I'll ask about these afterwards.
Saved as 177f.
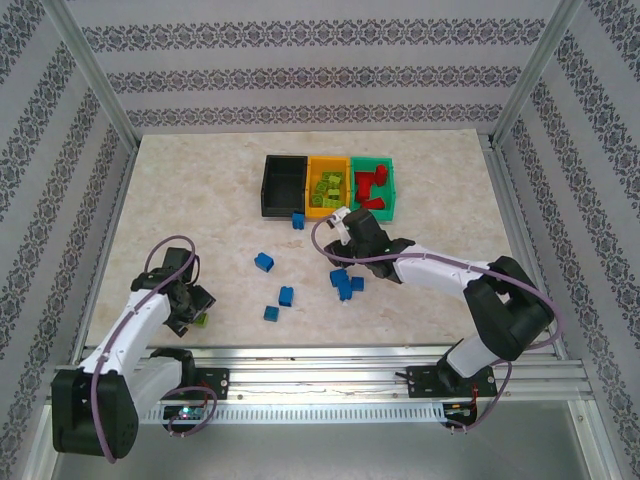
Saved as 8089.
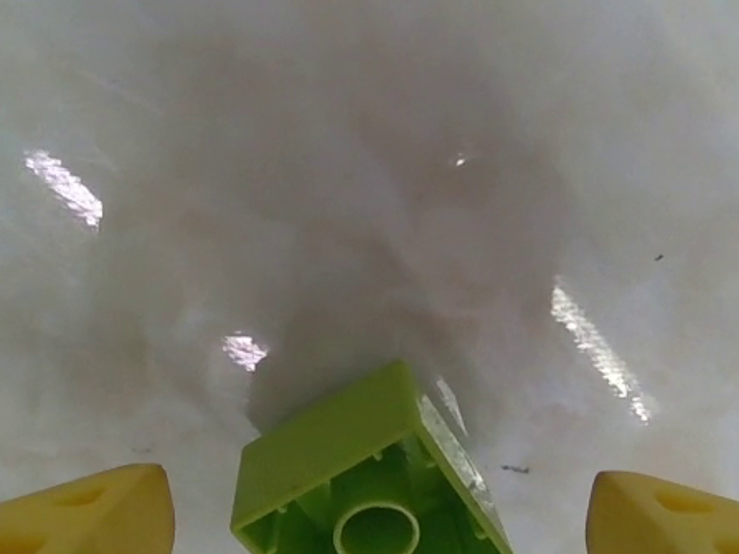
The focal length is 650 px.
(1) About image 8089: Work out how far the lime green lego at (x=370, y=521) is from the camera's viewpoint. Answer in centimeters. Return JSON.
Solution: {"result_cm": 10.5}
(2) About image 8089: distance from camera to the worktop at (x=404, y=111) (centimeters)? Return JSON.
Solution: {"result_cm": 9.7}
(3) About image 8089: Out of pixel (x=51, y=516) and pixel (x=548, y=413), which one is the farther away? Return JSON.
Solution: {"result": "pixel (x=548, y=413)"}
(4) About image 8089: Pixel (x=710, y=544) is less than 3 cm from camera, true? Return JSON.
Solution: {"result": false}
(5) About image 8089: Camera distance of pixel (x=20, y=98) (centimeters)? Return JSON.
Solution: {"result_cm": 9.2}
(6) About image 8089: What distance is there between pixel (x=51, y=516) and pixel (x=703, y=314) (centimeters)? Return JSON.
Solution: {"result_cm": 10.6}
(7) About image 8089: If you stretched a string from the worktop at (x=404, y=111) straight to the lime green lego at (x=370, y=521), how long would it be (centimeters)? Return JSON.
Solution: {"result_cm": 6.5}
